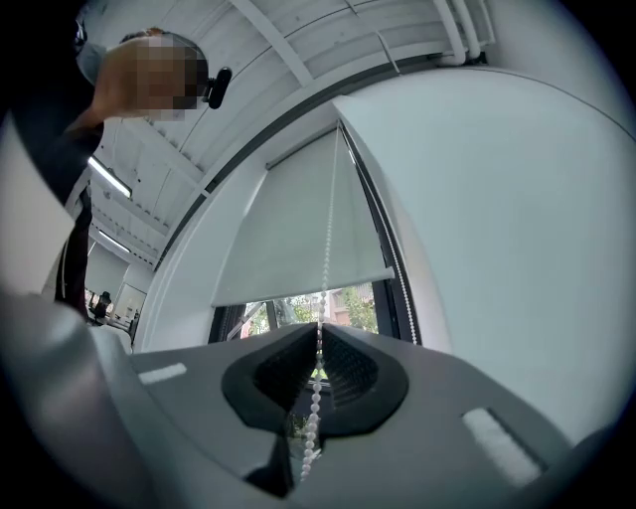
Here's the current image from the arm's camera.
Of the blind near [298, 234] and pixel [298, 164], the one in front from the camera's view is the blind near [298, 234].
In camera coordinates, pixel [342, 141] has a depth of 72.1 cm.
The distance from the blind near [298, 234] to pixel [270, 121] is 114.2 cm.
